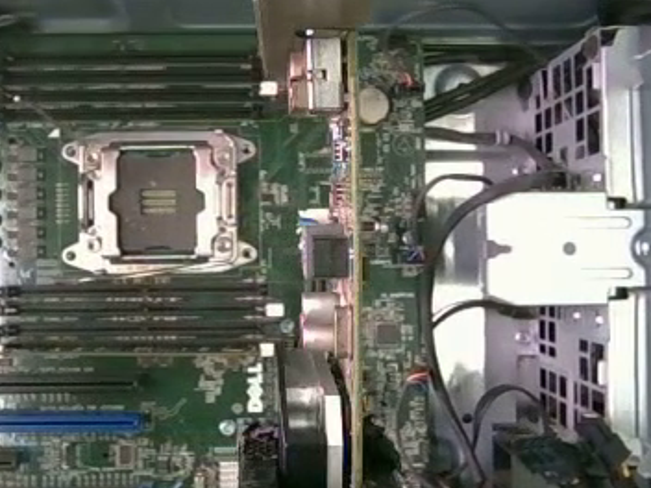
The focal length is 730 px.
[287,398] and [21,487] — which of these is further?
[21,487]

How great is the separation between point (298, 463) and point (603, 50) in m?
0.263

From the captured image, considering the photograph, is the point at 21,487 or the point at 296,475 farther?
the point at 21,487

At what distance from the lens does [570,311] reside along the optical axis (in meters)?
0.363

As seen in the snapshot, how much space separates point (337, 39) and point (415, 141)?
0.262m

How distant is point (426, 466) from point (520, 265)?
13.7 cm

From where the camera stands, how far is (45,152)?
0.382 m

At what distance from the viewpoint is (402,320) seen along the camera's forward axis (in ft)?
1.295

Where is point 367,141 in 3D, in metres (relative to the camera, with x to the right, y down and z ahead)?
(0.022, -0.055, 0.395)

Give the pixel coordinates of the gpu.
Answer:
(354,309)

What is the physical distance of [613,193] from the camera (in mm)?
324

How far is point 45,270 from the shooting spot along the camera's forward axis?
380mm

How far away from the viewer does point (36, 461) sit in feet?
1.244

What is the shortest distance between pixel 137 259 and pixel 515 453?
0.209m

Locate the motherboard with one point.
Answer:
(65,346)

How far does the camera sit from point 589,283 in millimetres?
319

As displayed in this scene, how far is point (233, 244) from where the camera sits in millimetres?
385

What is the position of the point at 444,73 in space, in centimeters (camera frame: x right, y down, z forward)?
(6.7, -9.6, 41.3)
